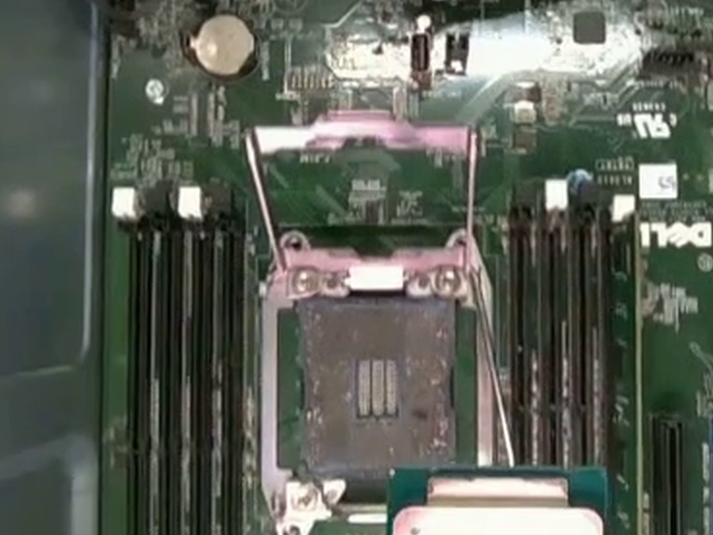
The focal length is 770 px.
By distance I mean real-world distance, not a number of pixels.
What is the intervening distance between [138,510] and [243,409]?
0.05 meters

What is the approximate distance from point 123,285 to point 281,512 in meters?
0.09

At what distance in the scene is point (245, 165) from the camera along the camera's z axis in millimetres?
265

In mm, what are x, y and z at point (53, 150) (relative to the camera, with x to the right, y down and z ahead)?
(-89, -35, 241)

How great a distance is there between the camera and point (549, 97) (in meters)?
0.26

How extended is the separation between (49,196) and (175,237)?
39mm

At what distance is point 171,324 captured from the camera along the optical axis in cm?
26.1

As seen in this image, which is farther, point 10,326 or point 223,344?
point 223,344

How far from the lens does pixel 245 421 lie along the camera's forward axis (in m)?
0.26

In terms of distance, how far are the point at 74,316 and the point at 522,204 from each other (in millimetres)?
145

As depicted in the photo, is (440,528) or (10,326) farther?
(10,326)

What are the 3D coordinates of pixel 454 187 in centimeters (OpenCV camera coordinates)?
(3.3, -2.7, 25.7)

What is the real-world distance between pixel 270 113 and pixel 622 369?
0.470 feet

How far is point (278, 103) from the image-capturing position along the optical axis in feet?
0.87

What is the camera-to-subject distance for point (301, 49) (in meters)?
0.27

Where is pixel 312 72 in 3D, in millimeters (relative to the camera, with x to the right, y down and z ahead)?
(-14, -66, 264)

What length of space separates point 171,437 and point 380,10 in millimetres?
158

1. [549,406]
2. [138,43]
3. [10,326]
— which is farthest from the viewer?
[138,43]

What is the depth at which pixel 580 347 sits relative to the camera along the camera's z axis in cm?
24.6

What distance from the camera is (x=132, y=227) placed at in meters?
0.26

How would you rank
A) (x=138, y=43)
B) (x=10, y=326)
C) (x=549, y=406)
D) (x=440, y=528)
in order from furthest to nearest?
(x=138, y=43), (x=549, y=406), (x=10, y=326), (x=440, y=528)

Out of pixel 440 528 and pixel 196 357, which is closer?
pixel 440 528

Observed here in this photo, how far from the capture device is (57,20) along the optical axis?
243 mm
